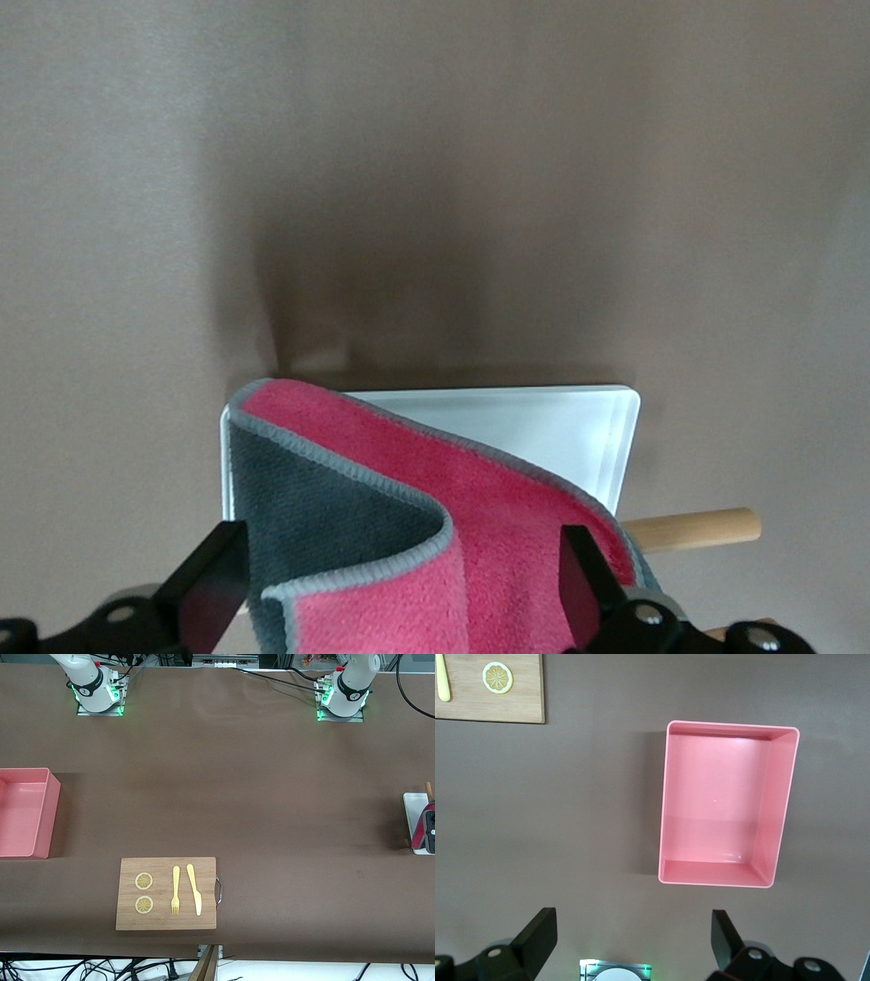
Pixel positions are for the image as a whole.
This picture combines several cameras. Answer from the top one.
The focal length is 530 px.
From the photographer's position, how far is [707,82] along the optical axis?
282 millimetres

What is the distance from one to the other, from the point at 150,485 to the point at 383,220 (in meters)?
0.177

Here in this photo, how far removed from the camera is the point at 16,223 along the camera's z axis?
0.214 m

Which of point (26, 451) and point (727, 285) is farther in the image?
point (727, 285)

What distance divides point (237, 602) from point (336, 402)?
3.81 inches

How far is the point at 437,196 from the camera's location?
0.853 feet

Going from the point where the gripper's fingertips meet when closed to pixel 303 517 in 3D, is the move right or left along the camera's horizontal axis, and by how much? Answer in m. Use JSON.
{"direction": "left", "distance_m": 0.036}

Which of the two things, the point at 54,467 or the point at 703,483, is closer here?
the point at 54,467

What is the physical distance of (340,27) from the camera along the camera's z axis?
226mm

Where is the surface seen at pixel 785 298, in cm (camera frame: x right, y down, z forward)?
(22.9, -2.2, 34.5)

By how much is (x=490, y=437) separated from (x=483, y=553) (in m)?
0.120

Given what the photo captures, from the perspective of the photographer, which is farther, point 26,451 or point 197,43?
point 26,451

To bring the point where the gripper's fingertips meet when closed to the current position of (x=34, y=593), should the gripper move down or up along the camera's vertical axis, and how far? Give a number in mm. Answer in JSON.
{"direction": "down", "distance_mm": 68}

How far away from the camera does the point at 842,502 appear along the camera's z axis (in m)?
0.427

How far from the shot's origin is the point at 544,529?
0.657ft

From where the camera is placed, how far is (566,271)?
293 mm

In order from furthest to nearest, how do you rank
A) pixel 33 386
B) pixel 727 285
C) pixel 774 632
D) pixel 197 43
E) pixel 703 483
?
pixel 703 483, pixel 727 285, pixel 33 386, pixel 197 43, pixel 774 632

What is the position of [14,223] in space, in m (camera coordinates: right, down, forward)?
(-0.174, -0.045, 0.214)

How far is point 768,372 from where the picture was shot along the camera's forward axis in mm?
360

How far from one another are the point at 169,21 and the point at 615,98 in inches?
8.21

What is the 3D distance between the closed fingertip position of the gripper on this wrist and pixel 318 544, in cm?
3.2

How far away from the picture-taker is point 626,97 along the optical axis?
27.2 centimetres

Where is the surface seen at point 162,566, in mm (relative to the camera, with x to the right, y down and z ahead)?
(-147, 124, 277)

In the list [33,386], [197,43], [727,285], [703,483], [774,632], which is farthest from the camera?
[703,483]

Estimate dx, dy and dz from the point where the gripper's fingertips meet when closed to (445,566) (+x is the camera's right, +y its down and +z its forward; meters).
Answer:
(0.012, 0.011, 0.000)

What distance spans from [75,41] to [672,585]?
48.2 cm

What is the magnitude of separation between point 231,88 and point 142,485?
19.4 centimetres
